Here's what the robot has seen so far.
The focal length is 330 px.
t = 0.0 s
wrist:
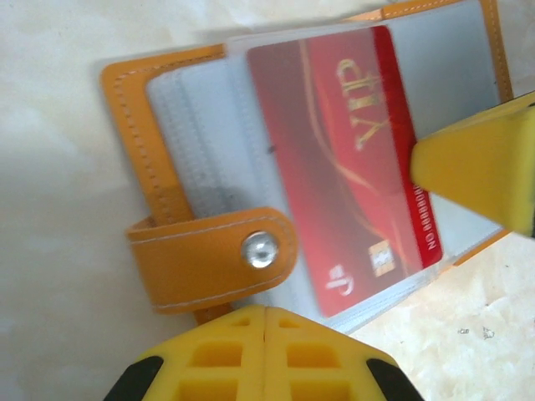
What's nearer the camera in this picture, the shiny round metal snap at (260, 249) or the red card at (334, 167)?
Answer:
the shiny round metal snap
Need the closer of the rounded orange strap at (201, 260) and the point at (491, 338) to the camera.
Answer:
the rounded orange strap at (201, 260)
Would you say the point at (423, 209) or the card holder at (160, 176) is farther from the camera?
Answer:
the point at (423, 209)
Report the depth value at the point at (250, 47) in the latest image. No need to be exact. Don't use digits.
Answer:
ninety-four millimetres
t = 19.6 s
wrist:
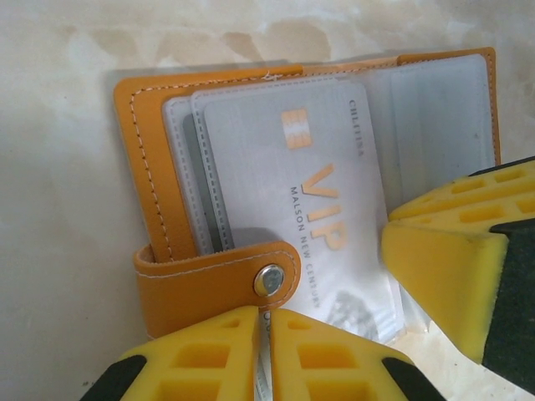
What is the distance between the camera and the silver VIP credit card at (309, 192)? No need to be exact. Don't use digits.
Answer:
ninety-nine millimetres
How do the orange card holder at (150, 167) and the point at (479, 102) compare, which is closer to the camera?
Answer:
the orange card holder at (150, 167)
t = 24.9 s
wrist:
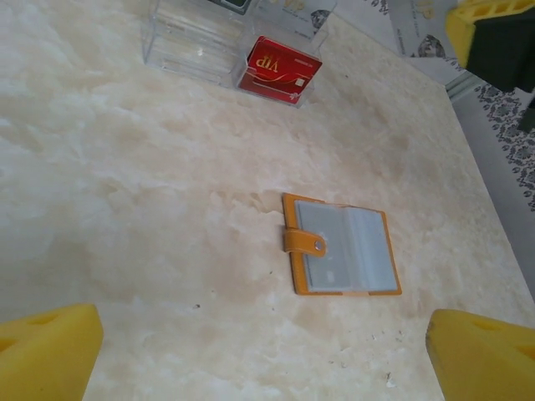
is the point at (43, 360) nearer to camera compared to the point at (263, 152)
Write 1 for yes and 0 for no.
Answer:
1
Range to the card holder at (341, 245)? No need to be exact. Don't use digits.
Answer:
three hundred forty-nine millimetres
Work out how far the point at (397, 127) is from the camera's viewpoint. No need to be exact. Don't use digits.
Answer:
five hundred sixty-six millimetres
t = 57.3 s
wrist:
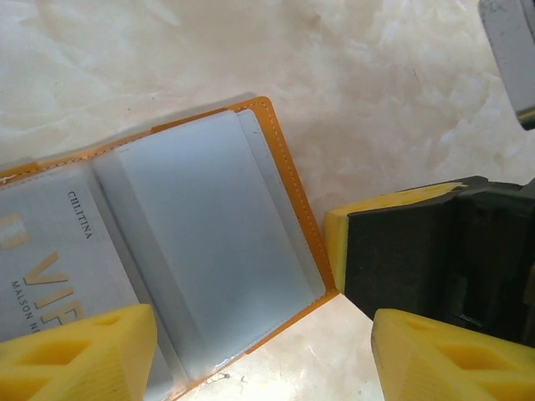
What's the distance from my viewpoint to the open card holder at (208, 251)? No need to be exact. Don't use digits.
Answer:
one hundred thirty-four millimetres
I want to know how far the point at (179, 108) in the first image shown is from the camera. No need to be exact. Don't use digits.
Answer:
eighty-nine millimetres
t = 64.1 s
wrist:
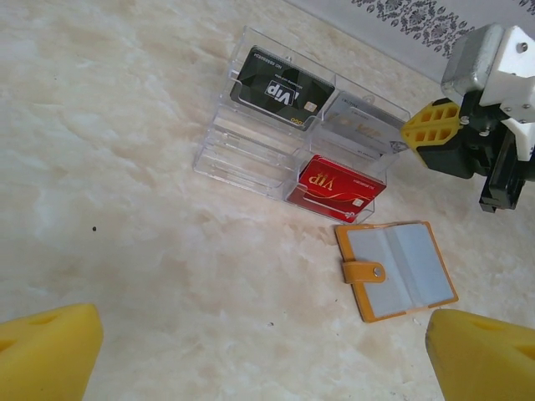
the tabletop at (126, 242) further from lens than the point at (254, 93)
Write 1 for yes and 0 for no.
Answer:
0
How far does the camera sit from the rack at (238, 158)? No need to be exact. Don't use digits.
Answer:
three hundred forty-eight millimetres
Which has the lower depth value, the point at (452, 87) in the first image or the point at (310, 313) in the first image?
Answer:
the point at (310, 313) in the first image
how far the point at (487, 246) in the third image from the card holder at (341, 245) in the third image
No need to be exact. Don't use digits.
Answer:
three hundred ninety-four millimetres
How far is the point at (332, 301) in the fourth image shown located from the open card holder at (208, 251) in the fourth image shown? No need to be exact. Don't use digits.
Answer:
seventy-one millimetres
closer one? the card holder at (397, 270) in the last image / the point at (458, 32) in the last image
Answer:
the card holder at (397, 270) in the last image
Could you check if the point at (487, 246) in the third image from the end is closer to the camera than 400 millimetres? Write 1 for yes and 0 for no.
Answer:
0
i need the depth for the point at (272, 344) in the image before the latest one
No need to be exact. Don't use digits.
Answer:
one hundred forty-nine millimetres
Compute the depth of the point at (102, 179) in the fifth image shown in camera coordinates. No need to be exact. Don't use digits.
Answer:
two hundred seventy-two millimetres
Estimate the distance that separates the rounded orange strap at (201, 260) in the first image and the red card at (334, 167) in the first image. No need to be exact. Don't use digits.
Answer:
fifty millimetres
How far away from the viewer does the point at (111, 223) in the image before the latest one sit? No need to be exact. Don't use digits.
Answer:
one hundred twenty-three millimetres
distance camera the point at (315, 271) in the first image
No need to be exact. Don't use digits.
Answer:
ninety-eight millimetres
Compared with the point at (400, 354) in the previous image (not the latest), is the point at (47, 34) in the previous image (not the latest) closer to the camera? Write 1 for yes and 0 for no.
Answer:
0
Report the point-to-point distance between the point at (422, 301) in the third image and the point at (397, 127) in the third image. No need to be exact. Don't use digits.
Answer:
three hundred three millimetres
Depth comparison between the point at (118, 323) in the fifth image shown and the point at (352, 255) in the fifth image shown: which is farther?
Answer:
the point at (352, 255) in the fifth image shown
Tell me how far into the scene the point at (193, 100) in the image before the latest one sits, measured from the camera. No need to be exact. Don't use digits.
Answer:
one hundred fifty-four millimetres
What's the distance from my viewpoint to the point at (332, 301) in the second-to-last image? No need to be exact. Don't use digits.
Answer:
one hundred sixty-five millimetres
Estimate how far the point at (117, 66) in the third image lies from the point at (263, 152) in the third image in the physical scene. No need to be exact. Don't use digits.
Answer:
one hundred sixty millimetres
